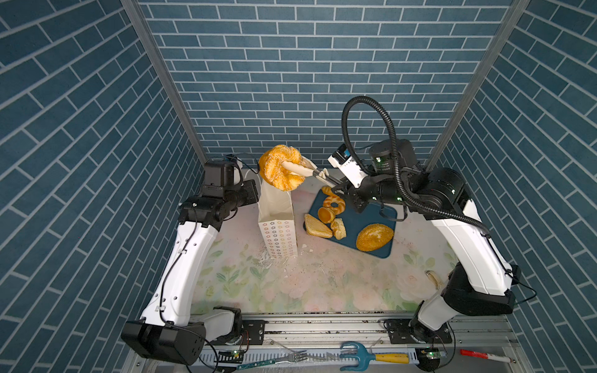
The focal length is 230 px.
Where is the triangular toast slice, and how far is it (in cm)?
(314, 227), 94.8 cm
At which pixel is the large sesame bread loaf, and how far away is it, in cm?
(372, 237), 92.0 cm
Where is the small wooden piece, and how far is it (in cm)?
(430, 274), 86.1 cm
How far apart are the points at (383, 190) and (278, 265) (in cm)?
60.8
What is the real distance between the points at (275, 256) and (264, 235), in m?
0.17
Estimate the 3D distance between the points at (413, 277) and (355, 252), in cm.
23.1
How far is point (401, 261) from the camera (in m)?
0.92
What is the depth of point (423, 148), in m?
1.19
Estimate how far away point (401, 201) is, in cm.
42.5
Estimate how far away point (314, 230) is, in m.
0.93
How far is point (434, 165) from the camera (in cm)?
123.6
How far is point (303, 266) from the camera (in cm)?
90.2
